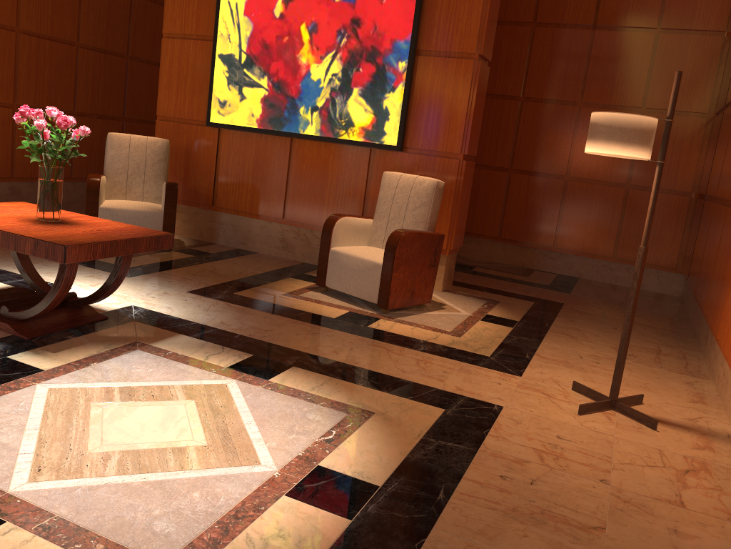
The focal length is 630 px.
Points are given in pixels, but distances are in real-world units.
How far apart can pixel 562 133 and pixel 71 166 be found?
5816mm

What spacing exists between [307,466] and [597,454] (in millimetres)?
1241

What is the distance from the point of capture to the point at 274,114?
575 centimetres

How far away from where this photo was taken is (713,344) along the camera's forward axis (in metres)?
4.14

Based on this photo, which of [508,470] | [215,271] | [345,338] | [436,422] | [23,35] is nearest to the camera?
[508,470]

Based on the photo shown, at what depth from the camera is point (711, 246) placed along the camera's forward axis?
4730mm

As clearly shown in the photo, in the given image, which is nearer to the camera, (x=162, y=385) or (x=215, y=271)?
(x=162, y=385)

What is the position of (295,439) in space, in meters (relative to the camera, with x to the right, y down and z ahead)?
(-0.27, 0.73, 2.44)

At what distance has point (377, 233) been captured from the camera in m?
4.95

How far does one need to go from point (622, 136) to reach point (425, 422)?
156 centimetres

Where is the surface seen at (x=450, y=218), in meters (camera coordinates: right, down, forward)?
(0.71, -0.26, 5.27)

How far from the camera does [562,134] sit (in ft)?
22.7

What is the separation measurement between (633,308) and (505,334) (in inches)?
52.0

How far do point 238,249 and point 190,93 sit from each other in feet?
5.25

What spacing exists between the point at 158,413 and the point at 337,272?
2325 mm

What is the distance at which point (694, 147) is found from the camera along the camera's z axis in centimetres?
644

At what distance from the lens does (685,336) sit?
4940 millimetres

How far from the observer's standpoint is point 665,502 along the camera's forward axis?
232 centimetres

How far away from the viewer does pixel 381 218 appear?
4946mm

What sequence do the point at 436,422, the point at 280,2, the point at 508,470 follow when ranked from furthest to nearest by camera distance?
the point at 280,2, the point at 436,422, the point at 508,470

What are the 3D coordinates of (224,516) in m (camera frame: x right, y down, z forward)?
(-0.42, 0.80, 1.90)

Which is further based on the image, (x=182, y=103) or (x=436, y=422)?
(x=182, y=103)

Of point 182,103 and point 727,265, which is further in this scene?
point 182,103
